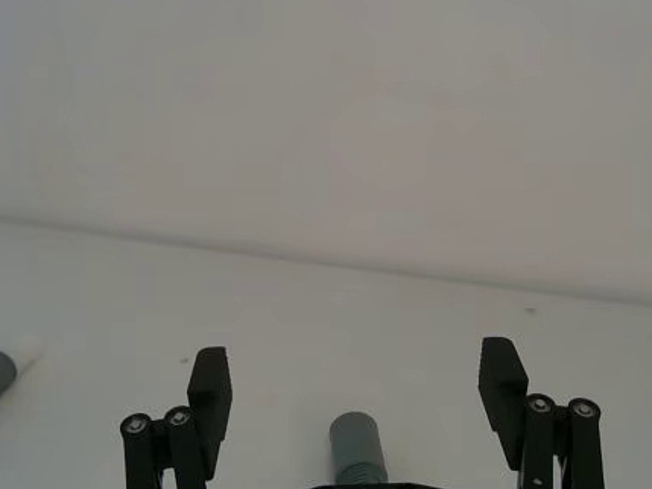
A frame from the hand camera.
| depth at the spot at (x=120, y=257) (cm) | 52.9 |
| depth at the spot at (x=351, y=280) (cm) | 51.7 |
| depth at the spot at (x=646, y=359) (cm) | 45.0 |
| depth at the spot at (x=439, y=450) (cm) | 36.9 |
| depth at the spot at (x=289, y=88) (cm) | 49.2 |
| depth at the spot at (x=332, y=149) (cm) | 51.6 |
